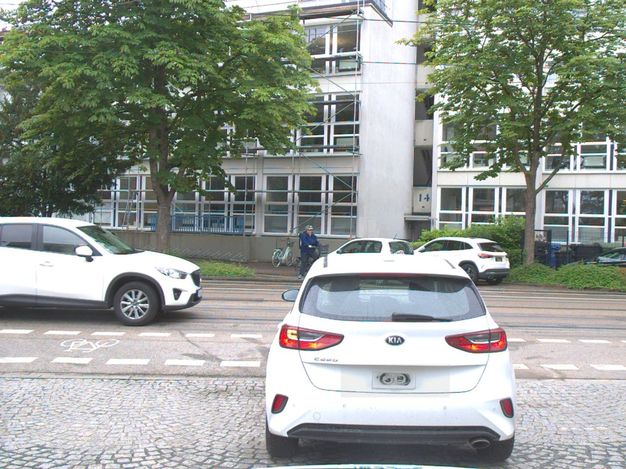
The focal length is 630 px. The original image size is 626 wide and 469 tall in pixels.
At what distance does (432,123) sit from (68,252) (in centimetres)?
2854

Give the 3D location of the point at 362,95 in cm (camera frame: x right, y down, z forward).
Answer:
(236, -627, 2968)

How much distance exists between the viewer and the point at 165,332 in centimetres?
1009

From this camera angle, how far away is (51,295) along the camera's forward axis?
10549 mm

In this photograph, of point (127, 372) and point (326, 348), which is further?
point (127, 372)

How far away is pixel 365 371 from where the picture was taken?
13.0 ft

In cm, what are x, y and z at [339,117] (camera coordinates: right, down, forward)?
(151, -636, 3579)

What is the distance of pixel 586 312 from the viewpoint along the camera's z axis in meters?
13.6

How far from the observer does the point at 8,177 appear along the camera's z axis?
2611 centimetres

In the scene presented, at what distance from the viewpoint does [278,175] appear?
31.6 metres

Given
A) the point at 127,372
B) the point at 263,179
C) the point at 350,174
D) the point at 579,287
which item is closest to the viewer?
the point at 127,372

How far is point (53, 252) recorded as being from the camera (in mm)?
10405

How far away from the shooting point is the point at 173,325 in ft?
35.0

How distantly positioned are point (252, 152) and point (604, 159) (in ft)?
63.1

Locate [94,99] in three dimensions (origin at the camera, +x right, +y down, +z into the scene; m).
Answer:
(-6.55, -3.87, 19.26)

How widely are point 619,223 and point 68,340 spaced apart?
30747 millimetres

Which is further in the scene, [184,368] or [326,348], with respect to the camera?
[184,368]

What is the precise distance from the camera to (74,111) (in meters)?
23.2

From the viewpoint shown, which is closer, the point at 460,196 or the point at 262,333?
the point at 262,333

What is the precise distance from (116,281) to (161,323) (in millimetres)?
1032

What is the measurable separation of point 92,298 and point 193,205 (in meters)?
25.6

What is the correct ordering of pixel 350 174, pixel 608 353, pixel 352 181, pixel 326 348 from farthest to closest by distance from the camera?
1. pixel 352 181
2. pixel 350 174
3. pixel 608 353
4. pixel 326 348

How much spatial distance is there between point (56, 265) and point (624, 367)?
8.73 meters
